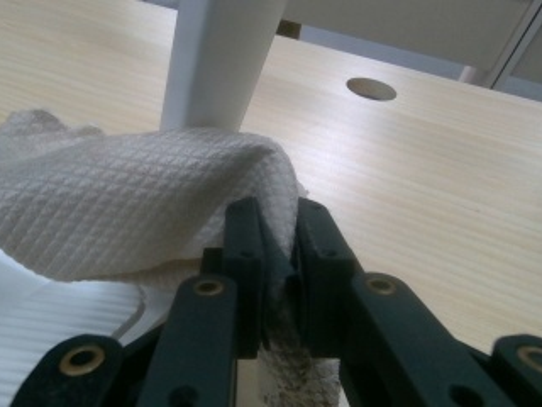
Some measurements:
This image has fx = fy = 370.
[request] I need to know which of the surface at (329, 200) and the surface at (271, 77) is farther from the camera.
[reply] surface at (271, 77)
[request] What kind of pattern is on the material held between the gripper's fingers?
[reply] A quilted, diamond-like grid
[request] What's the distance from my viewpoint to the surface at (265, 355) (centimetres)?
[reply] 8.3
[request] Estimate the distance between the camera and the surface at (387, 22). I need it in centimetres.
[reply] 143.4
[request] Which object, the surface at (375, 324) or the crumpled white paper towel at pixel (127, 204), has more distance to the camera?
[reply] crumpled white paper towel at pixel (127, 204)
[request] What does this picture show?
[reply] A black two-fingered gripper is pinching a whitish textured cloth or towel above a light wooden table.
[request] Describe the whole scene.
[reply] A black gripper holds a draped, off-white piece of cloth or towel over a pale wood-grain tabletop. A white upright post stands behind the material, and a ridged white object lies at the lower left. The tabletop has a round hole in it, and grey panels are visible in the background.
